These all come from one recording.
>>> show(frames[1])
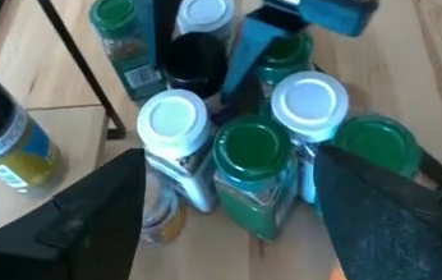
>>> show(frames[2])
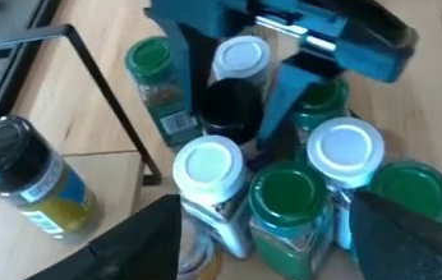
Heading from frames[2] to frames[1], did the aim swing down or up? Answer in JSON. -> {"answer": "down"}
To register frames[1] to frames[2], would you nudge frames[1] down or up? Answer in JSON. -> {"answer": "down"}
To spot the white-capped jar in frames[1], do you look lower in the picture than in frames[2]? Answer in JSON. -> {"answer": "no"}
